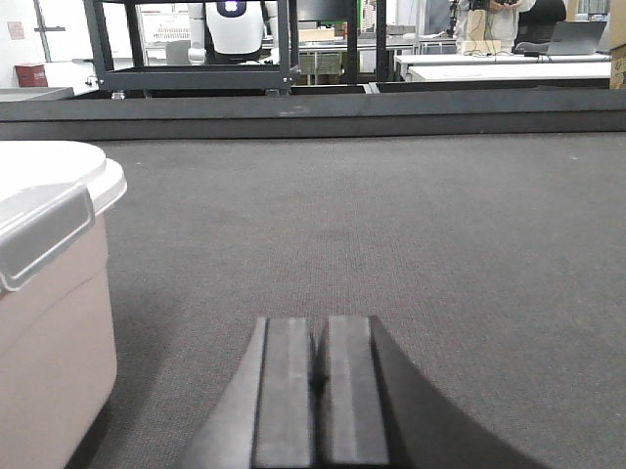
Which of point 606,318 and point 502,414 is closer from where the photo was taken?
point 502,414

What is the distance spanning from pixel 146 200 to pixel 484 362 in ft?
1.549

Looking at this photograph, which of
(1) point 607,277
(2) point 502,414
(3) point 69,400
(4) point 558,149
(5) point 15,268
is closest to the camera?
(5) point 15,268

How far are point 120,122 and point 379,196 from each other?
0.562 m

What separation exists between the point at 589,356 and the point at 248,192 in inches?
17.43

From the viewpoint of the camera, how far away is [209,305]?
40.9 centimetres

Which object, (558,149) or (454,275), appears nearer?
(454,275)

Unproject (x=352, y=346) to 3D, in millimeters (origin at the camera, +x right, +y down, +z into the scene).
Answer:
(8, 26, 99)

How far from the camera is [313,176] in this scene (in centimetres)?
71.2

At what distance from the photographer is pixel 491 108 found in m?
0.893

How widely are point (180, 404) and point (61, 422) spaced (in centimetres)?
7.7

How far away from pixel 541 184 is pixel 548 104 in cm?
31.7

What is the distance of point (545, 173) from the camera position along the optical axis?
0.693 m

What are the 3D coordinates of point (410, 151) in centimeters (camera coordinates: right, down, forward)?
(16.5, -11.2, 81.4)

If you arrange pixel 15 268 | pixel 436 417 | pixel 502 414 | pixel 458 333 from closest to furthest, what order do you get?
pixel 436 417 → pixel 15 268 → pixel 502 414 → pixel 458 333

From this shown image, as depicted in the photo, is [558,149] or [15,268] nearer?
[15,268]

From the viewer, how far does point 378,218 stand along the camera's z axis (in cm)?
56.5

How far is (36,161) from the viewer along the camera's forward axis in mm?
266

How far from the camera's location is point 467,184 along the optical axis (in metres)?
0.660

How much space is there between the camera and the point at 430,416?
7.6 centimetres

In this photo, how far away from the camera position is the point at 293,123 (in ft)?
2.968

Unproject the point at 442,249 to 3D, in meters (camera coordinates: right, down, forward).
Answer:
(0.131, 0.031, 0.486)

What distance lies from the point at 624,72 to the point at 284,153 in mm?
649
